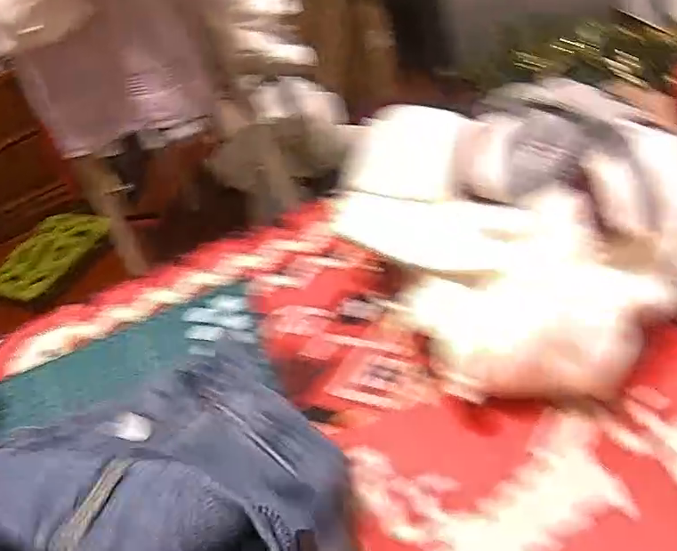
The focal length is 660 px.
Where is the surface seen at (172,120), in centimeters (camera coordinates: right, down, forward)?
(-26.0, -25.4, 102.2)

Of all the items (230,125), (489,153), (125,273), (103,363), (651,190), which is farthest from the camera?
(230,125)

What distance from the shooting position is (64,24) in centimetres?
86.8

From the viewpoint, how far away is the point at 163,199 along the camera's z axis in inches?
66.69

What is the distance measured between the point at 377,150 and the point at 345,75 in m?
1.425

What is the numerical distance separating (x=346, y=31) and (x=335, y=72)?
4.61 inches

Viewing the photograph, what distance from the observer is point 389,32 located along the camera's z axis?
5.654 feet

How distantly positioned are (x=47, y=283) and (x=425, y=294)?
4.326 feet

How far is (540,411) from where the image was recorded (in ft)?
0.987

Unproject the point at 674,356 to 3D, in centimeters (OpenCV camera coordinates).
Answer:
(17.0, 3.4, 30.1)

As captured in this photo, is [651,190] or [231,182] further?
[231,182]

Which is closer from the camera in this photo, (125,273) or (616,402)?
(616,402)

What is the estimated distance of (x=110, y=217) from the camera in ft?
4.035

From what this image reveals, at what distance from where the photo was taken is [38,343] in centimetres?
46.5

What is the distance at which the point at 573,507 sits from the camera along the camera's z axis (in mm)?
257

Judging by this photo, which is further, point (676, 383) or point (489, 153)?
point (489, 153)

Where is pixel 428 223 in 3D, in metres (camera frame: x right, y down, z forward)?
(0.046, -0.027, 0.336)

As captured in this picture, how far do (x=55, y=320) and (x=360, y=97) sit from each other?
1.420 m

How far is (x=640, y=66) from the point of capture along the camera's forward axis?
144.7 centimetres

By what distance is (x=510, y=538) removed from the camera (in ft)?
0.833

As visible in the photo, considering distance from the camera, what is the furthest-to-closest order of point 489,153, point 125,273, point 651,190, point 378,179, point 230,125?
point 230,125, point 125,273, point 378,179, point 489,153, point 651,190

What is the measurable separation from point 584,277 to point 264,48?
85.6 centimetres

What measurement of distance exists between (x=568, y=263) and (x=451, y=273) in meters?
0.062
